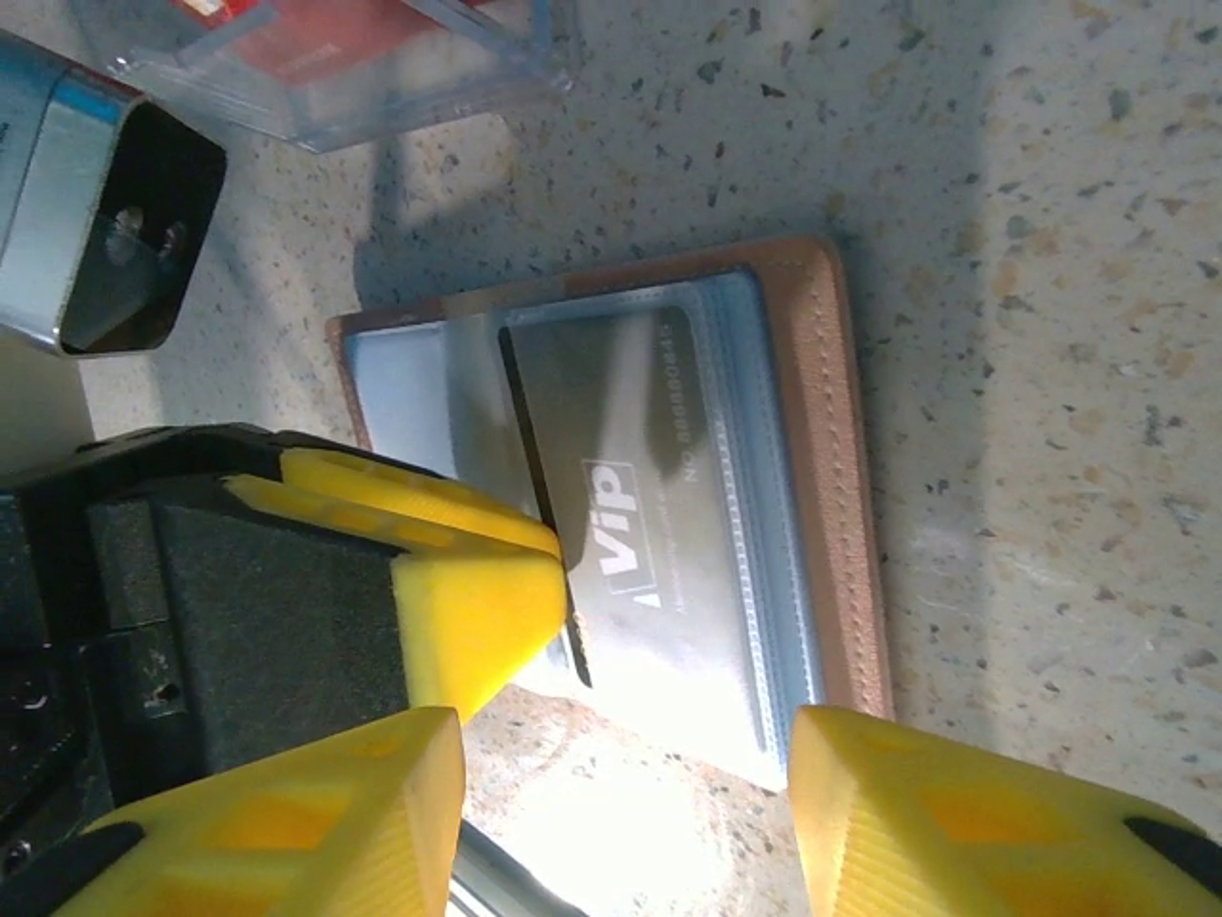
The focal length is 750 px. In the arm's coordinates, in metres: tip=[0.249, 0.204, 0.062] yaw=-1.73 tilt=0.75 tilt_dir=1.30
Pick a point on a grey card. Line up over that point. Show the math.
Grey card: pixel (669, 516)
Where the gripper would land: (807, 598)
Gap right in the image ≈ -0.028 m
Gap up in the image ≈ 0.007 m
Image right, in the arm's axes = (cos(yaw), sin(yaw)) = (cos(-1.73), sin(-1.73)) = (-0.159, -0.987)
Image up, in the arm's axes = (-sin(yaw), cos(yaw)) = (0.987, -0.159)
Move = gap right × image right + gap up × image up = -0.028 × (-0.159, -0.987) + 0.007 × (0.987, -0.159) = (0.011, 0.027) m
New position = tip + move = (0.249, 0.204) + (0.011, 0.027) = (0.260, 0.231) m
Distance to move = √(0.011² + 0.027²) = 0.029 m
Lined up already (within 0.02 m)? 0.029 ≥ 0.02, so no
